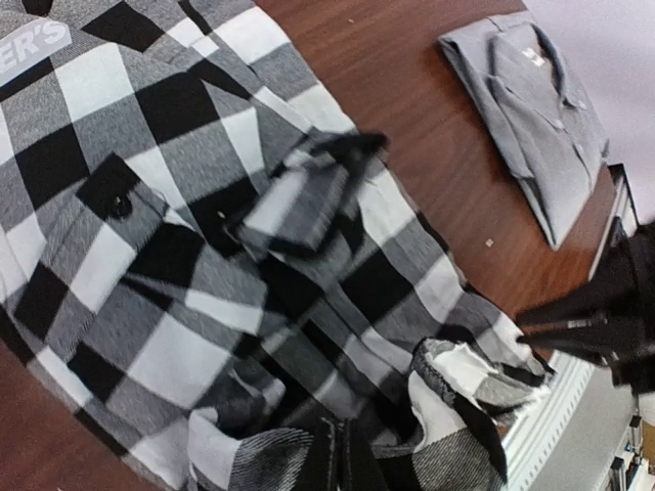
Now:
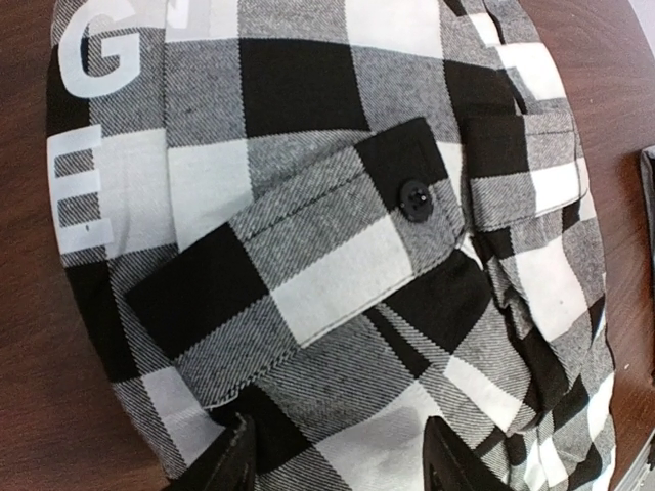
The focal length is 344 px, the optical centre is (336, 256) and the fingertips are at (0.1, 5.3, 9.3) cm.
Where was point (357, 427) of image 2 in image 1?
[143, 350]
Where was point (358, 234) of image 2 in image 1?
[95, 240]
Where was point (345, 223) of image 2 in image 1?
[86, 237]
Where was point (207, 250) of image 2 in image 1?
[37, 278]
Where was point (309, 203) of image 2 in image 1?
[66, 234]
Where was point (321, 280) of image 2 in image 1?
[89, 272]
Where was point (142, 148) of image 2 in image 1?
out of view
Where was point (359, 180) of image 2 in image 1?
[83, 212]
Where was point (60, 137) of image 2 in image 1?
out of view
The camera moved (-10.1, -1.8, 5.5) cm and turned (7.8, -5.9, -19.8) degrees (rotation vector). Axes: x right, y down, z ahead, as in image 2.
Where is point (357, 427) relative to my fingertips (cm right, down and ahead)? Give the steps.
Same point in image 1: (143, 350)
Lens distortion: too large to triangulate
Depth by eye ≈ 9.8 cm
Right of the camera ≈ 0.7 cm
Down from the camera ≈ 5.3 cm
Offset = (right, down, depth) - fingertips = (0.7, 5.3, 9.8) - (0.1, 5.3, 9.3) = (0.6, 0.0, 0.5) cm
Between the fingers? yes
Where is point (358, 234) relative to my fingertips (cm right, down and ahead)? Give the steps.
Same point in image 1: (95, 240)
Lens distortion: too large to triangulate
Depth by eye ≈ 9.5 cm
Right of the camera = (x - centre x) · depth / focal length = (358 - 336) · 9.5 / 344 = 0.6 cm
Down from the camera = (y - centre y) · depth / focal length = (234 - 256) · 9.5 / 344 = -0.6 cm
Offset = (right, down, depth) - fingertips = (0.6, -0.6, 9.5) - (0.1, 5.3, 9.3) = (0.5, -5.9, 0.2) cm
Between the fingers? no
